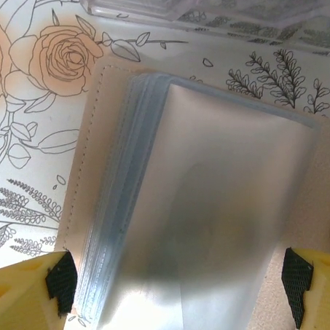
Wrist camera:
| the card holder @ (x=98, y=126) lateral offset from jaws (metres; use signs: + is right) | -0.03 |
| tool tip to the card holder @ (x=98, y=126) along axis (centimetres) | 4 |
